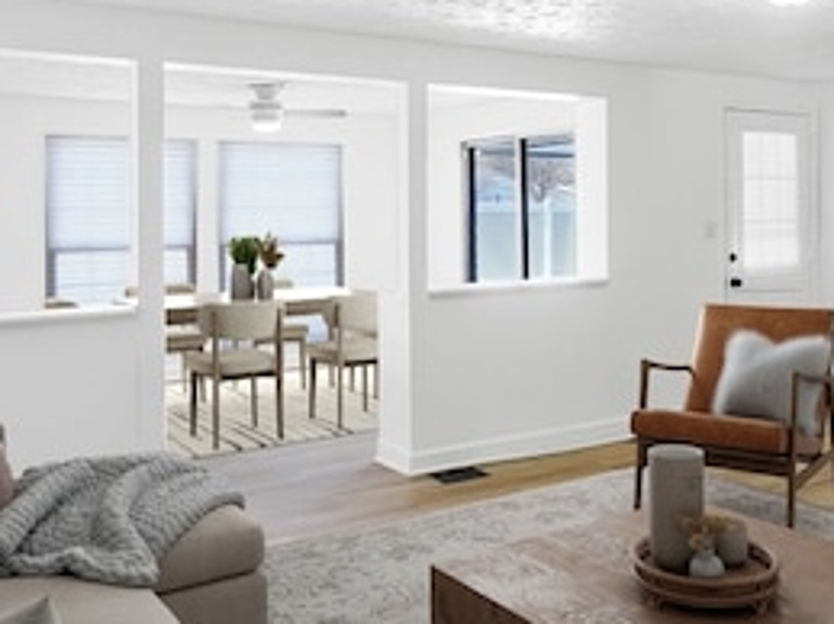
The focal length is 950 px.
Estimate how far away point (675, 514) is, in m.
2.662
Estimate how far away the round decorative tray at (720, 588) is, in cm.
251.0
